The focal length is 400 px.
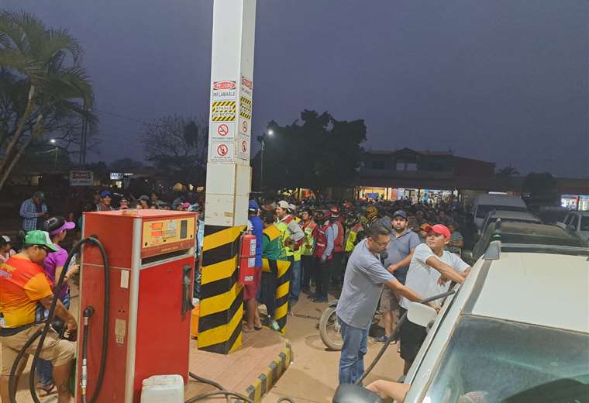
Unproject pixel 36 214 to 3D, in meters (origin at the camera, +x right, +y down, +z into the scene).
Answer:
(-5.48, 0.27, 8.48)

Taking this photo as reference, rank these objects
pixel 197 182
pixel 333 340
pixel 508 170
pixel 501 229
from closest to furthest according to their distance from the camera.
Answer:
pixel 333 340 → pixel 501 229 → pixel 197 182 → pixel 508 170

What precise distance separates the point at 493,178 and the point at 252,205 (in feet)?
131

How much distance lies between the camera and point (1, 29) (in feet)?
26.9

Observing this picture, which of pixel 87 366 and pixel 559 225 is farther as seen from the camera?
pixel 559 225

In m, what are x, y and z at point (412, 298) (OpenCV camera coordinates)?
(1.18, 0.97, 4.00)

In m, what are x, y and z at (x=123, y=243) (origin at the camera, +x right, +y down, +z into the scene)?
(-1.32, 0.33, 3.10)

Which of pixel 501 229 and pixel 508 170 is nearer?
pixel 501 229

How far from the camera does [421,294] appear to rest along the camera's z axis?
4.57m

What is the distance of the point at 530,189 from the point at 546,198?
23.3 feet

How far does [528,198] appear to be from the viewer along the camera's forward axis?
3222 cm

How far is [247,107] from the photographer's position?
5000 millimetres

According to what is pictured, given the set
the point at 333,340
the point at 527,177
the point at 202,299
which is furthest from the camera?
the point at 527,177

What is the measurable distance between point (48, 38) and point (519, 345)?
10556mm

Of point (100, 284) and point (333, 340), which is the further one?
point (333, 340)

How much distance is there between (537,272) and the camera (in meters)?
2.52

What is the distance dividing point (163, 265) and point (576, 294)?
290 cm

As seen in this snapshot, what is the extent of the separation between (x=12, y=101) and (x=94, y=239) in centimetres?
1074

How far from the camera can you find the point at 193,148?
110 feet

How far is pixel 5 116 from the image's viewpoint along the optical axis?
11.2 metres

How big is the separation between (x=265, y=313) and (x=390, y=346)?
7.55ft

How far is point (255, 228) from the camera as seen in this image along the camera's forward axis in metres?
6.04

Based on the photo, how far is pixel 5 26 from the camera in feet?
27.1
